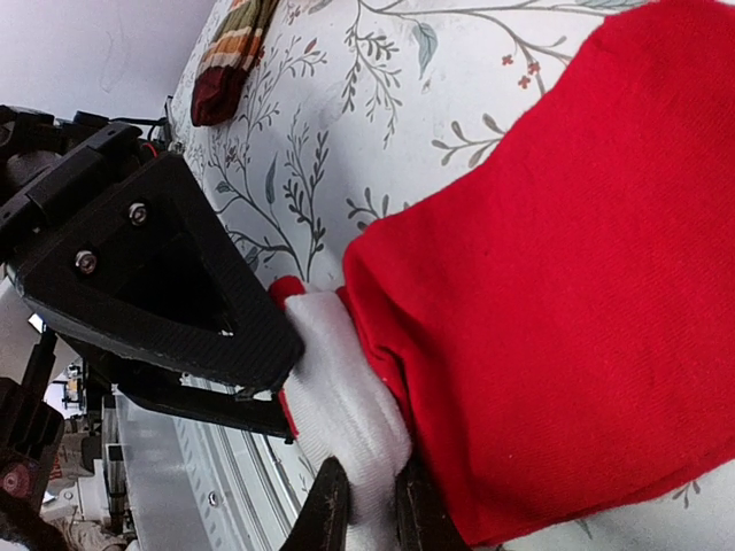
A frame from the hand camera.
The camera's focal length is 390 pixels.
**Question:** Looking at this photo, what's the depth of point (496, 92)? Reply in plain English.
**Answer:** 3.8in.

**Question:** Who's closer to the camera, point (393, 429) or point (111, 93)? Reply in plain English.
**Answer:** Going with point (393, 429).

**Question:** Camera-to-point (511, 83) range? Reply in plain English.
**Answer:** 3.7in or so.

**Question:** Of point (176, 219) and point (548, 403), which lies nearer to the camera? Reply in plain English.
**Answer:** Closer: point (548, 403)

